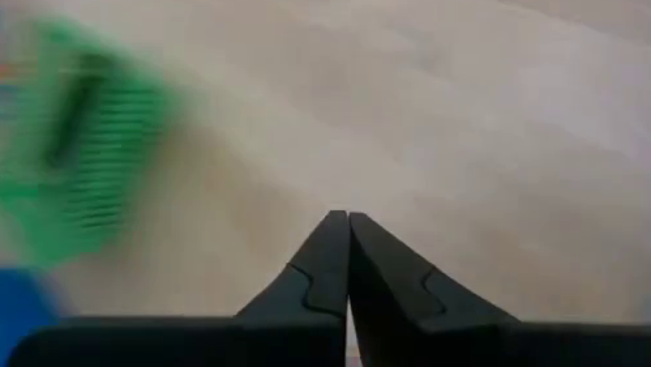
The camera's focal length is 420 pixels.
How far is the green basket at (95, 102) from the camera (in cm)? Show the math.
Real span ~ 15.4 cm
Opposite edges: (20, 251), (113, 49)
Span in the image = sqrt((113 - 20)**2 + (251 - 49)**2) = 222 px
Distance = focal length * real span / span in the image = 420 * 15.4 / 222 = 29.1 cm
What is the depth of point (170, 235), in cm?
29.5
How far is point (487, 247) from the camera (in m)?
0.196
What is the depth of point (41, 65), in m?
0.310
